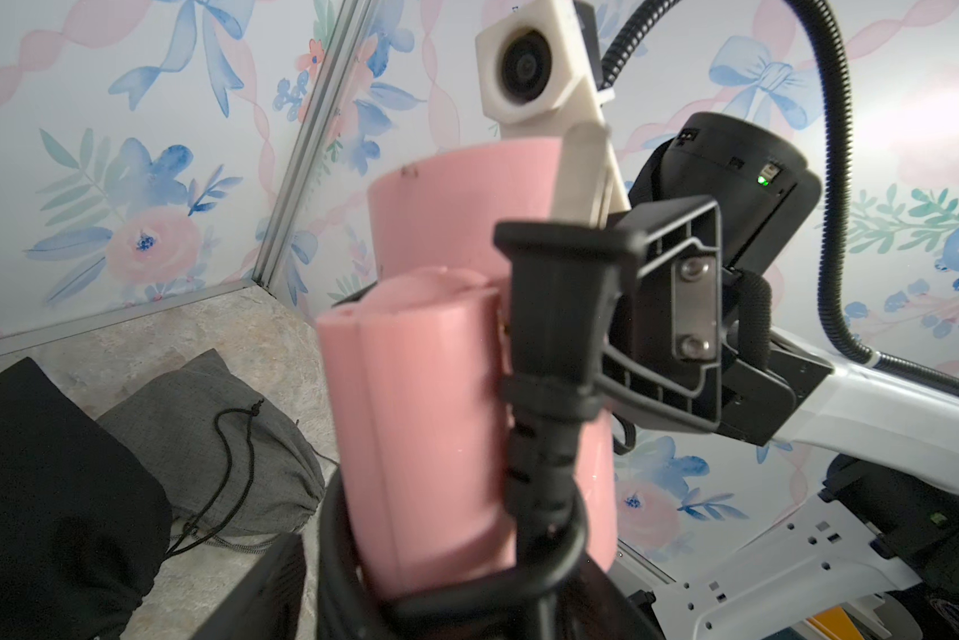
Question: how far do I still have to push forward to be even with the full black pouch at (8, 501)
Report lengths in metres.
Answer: around 0.111 metres

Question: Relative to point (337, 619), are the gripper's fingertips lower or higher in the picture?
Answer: higher

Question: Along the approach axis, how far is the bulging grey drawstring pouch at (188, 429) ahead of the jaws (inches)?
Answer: around 9.3 inches

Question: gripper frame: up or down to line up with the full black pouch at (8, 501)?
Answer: down

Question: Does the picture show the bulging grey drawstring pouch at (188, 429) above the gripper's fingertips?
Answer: yes

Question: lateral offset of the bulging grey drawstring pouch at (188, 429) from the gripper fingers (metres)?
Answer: 0.239 metres to the left

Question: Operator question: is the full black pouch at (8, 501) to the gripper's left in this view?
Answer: yes

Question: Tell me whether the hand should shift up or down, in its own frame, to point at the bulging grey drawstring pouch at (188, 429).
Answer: down

